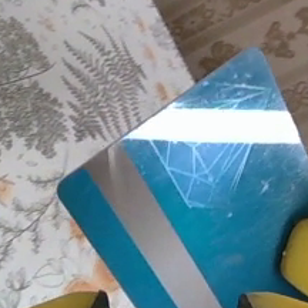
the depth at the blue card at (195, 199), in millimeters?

125mm

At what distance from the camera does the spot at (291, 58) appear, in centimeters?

66.0cm

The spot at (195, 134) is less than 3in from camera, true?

nope

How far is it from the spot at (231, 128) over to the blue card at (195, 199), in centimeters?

1.7cm

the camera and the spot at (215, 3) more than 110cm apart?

nope

